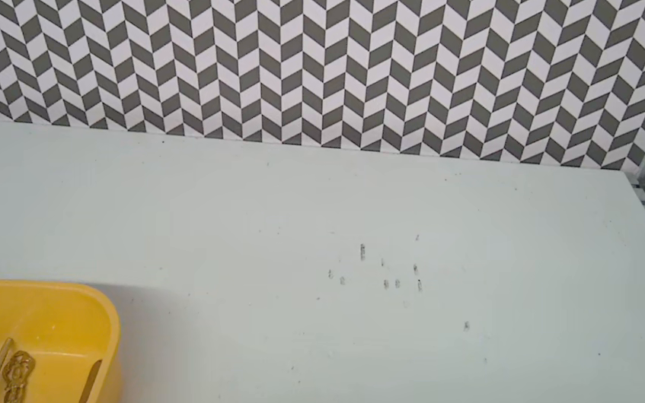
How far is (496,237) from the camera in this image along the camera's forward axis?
54.3 cm

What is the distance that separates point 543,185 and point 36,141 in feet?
1.98

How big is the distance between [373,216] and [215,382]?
0.24 m

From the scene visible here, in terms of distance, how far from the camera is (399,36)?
552 mm

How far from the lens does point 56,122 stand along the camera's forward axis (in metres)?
0.63

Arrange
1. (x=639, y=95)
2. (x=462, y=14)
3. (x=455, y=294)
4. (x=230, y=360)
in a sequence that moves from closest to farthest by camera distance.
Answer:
(x=230, y=360) < (x=455, y=294) < (x=462, y=14) < (x=639, y=95)

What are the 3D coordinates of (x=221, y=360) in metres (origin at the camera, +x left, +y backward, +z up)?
(0.079, -0.405, -0.116)

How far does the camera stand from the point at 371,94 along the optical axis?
59.4cm

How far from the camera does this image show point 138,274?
1.509 feet

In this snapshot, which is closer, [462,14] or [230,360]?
[230,360]

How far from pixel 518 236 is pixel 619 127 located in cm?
18.8

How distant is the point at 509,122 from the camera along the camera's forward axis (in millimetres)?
609

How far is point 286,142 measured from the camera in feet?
2.09

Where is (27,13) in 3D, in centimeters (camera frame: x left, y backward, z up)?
(33.2, -55.0, 19.8)

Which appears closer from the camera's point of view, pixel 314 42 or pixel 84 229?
pixel 84 229

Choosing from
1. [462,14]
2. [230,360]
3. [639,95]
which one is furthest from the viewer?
[639,95]

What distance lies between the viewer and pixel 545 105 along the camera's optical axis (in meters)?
0.59

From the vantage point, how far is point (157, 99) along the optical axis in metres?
0.61

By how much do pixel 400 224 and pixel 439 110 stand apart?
0.478 ft

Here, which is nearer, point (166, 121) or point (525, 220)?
point (525, 220)

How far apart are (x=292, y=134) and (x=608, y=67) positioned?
1.170 feet

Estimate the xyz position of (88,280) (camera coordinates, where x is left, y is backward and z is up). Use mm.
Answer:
(208, -448, -65)

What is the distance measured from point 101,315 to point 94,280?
0.10 meters
